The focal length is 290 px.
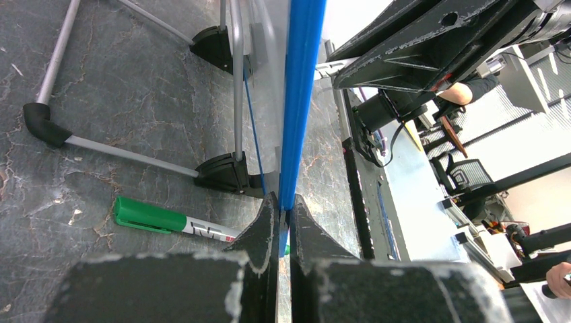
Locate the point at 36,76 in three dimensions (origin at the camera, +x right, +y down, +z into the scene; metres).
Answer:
(-0.146, -0.050, 0.166)

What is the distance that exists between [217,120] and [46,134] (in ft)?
0.45

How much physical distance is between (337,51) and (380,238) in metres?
0.30

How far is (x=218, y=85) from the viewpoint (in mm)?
298

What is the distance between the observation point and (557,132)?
376.7 cm

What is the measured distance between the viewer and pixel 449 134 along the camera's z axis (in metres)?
3.43

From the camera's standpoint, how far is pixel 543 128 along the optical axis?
384.1 cm

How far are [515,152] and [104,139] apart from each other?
194.85 inches

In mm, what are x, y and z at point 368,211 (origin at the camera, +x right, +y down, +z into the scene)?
(116, 72, 431)

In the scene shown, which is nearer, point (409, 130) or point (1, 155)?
point (1, 155)

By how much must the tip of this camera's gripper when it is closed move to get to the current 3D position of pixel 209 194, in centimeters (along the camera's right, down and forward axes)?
(-6.0, 0.6, 7.3)

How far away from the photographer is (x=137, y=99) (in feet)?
0.70

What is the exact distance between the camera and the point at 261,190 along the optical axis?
0.25m

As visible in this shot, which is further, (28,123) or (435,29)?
(435,29)

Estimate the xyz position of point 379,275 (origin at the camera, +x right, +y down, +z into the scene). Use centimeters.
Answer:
(1.0, 1.2, 3.2)

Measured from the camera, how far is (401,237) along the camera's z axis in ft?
1.55

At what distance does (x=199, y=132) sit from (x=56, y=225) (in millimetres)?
125

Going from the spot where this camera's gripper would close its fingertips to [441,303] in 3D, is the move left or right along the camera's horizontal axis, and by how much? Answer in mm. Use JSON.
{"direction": "right", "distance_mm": 18}

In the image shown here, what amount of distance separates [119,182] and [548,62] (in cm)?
517.7

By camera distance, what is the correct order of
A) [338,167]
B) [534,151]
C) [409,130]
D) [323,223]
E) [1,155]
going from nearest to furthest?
[1,155], [323,223], [338,167], [409,130], [534,151]

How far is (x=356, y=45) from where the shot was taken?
20.4cm

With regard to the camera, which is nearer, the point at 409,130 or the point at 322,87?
the point at 322,87

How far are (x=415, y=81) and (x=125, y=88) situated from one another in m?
0.22

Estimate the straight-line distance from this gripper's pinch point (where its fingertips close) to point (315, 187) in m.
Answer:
0.20

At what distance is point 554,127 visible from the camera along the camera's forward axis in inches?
149.03

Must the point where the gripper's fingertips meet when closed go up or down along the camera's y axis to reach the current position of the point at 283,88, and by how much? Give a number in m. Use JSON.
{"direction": "up", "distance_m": 0.037}

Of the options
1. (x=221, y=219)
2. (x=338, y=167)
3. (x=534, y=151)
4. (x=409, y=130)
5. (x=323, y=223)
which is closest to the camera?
(x=221, y=219)
